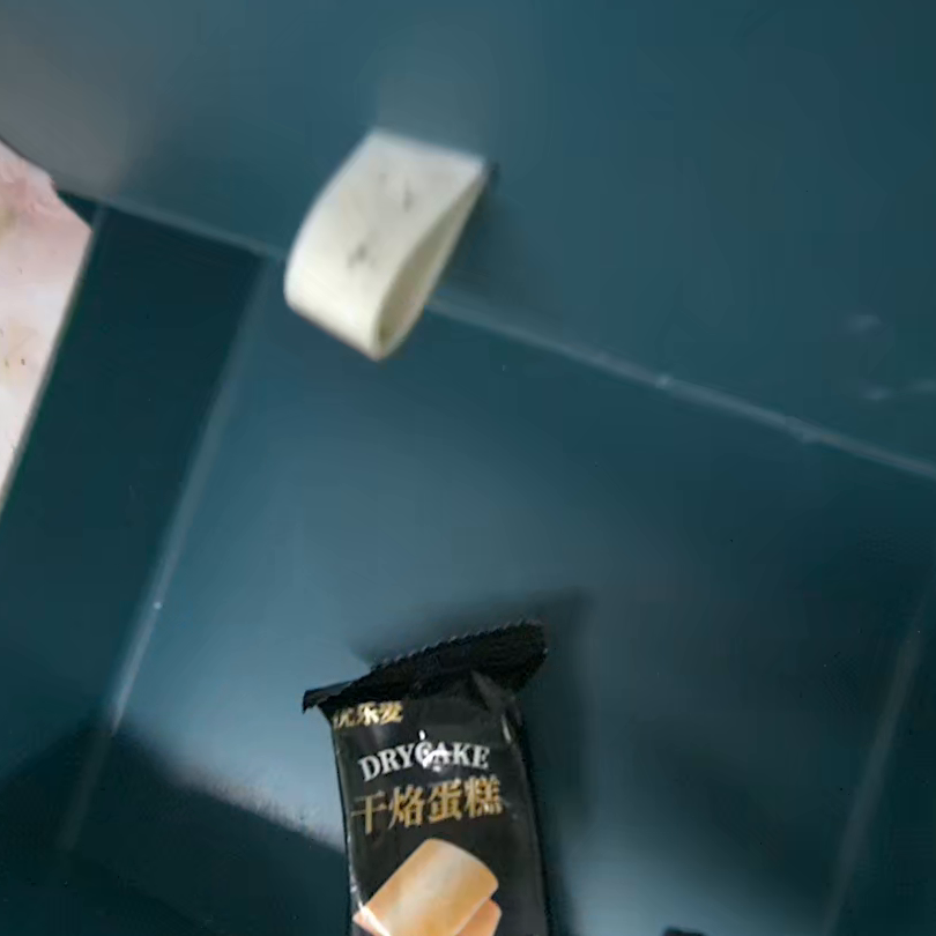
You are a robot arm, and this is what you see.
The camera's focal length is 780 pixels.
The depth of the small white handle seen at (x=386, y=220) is 0.078 m.
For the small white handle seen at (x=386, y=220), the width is 0.014 m.
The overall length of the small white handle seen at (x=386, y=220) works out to 0.022 m.
